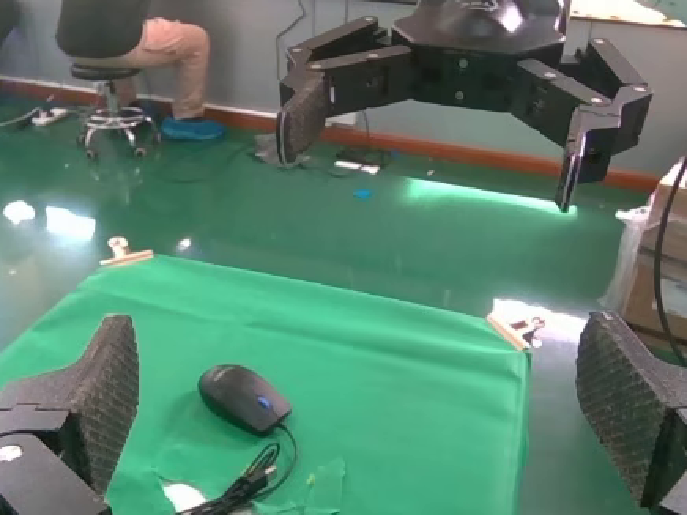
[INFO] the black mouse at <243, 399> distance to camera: 70.3 cm
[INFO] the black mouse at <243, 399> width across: 5.5 cm
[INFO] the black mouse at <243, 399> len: 9.3 cm
